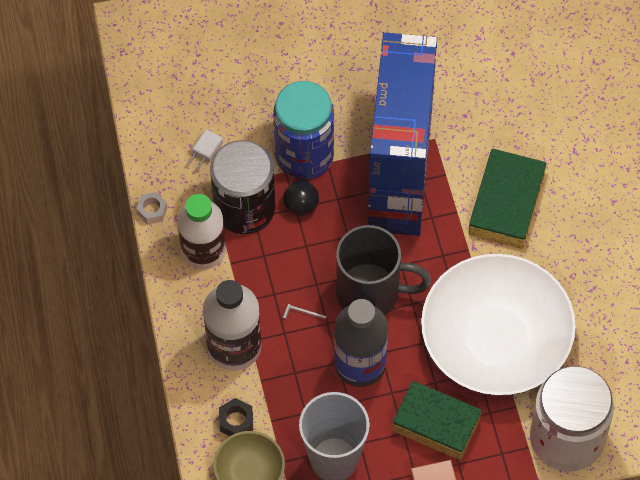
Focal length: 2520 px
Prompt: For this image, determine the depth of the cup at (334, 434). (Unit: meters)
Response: 2.89 m.

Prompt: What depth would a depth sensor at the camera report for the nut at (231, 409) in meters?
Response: 2.90 m.

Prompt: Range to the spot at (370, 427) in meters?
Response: 2.90 m.

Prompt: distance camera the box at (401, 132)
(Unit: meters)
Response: 2.84 m.

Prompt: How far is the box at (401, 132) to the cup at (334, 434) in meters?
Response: 0.36 m.

